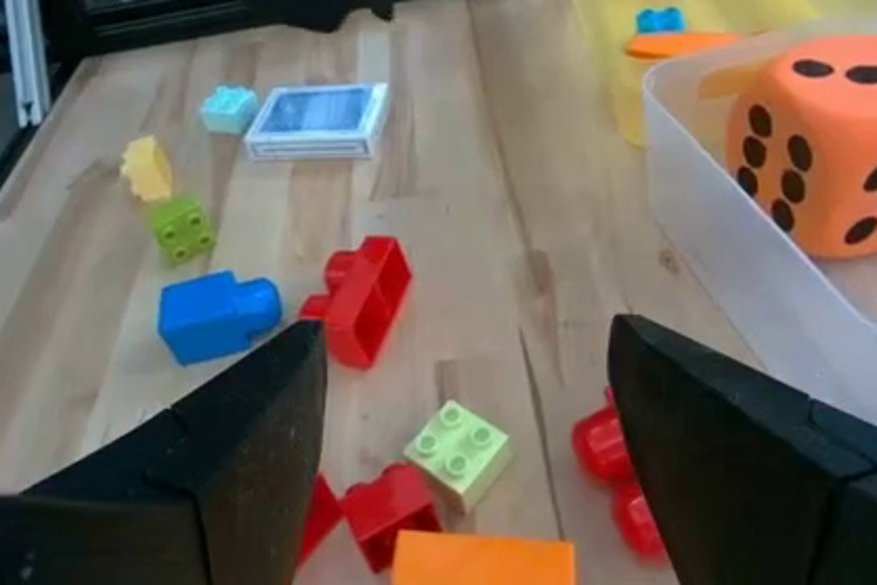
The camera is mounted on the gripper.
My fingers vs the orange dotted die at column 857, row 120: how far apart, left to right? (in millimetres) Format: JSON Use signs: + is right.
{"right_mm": 176}
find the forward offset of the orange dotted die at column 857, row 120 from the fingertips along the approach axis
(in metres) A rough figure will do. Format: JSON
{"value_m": 0.19}
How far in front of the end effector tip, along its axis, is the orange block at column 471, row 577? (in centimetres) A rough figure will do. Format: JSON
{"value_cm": 8}
